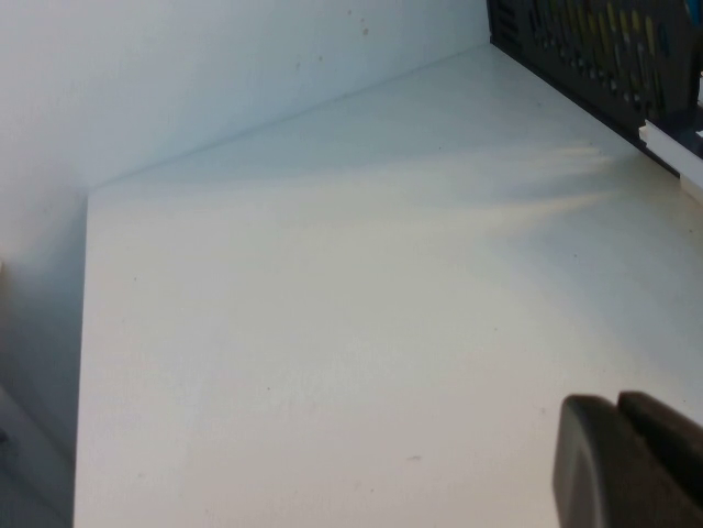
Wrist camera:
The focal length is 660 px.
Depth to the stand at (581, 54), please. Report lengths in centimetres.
roughly 46.0 cm
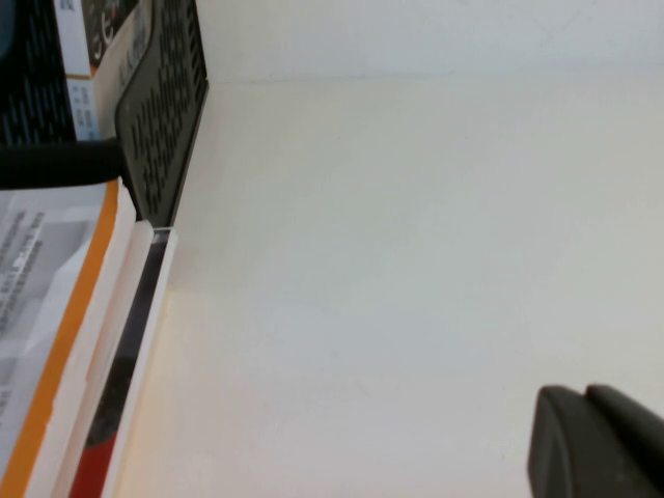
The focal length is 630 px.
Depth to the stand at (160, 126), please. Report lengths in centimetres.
roughly 40.4 cm
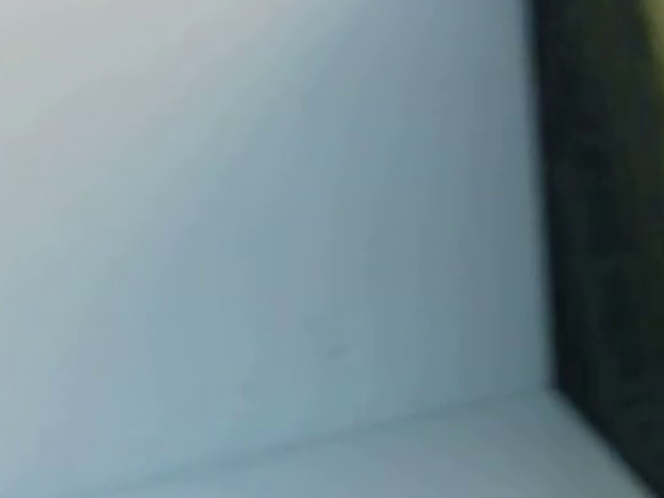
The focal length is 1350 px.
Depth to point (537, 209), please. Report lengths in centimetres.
roughly 64.8 cm
